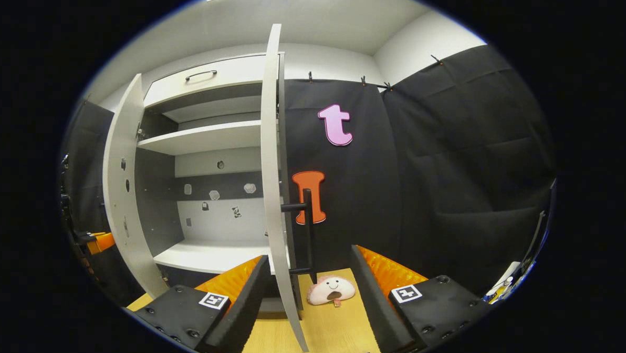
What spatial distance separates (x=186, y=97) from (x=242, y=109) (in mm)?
81

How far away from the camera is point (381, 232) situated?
0.294 metres

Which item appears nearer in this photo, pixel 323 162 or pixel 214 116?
pixel 214 116

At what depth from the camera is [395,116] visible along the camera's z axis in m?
0.301

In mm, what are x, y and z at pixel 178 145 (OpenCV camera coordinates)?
(-144, -40, 135)

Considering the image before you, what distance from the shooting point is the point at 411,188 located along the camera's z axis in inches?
11.16

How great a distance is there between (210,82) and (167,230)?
0.196 m

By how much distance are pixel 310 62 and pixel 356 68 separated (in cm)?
16.2

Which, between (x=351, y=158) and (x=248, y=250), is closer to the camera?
(x=248, y=250)

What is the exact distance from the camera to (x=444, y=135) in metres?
0.218

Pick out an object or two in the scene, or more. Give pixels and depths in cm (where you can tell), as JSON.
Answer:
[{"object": "small plush toy", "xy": [331, 290], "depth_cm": 18.0}, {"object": "shoe cabinet", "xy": [205, 147], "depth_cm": 16.9}, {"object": "floor", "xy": [325, 332]}]

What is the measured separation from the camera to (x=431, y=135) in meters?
0.242

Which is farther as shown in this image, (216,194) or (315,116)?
(315,116)

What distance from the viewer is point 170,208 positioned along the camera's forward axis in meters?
0.155

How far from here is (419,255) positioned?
0.255m

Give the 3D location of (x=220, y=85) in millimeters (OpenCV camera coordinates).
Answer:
(-82, -96, 116)

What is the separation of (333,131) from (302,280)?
11.96 inches

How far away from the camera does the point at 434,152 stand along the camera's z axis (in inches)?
9.46
